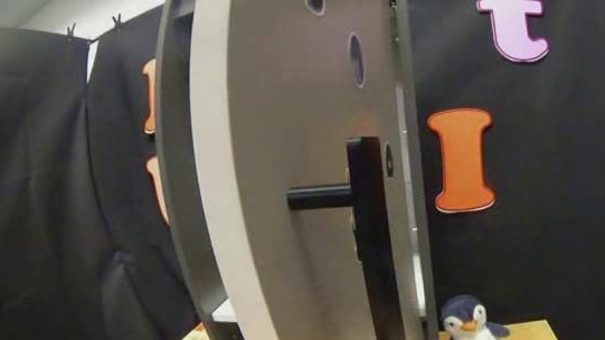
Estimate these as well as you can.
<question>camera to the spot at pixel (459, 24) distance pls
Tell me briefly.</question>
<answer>Somewhere near 88.3 cm.</answer>
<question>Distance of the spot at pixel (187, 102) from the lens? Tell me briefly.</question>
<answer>It's roughly 59.0 cm from the lens.</answer>
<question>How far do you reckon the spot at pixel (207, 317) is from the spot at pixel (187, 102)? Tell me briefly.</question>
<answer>About 38.8 cm.</answer>
